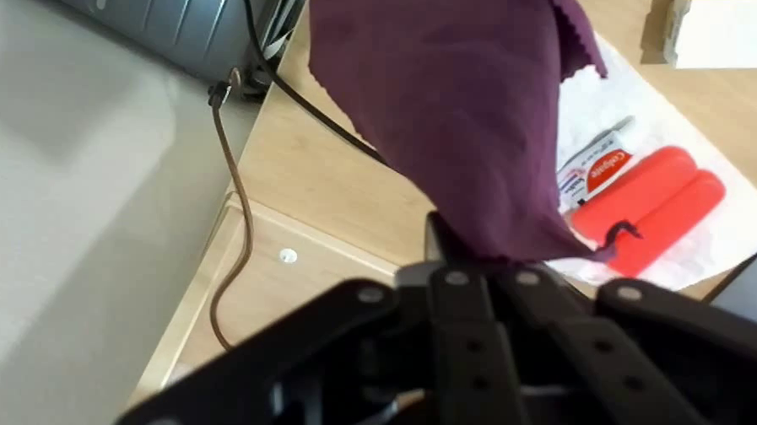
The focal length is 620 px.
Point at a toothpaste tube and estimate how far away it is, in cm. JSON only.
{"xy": [598, 164], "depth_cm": 51.6}
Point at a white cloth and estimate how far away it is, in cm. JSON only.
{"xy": [740, 228], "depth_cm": 54.2}
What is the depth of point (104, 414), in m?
0.681
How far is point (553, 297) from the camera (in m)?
0.122
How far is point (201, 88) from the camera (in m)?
1.193
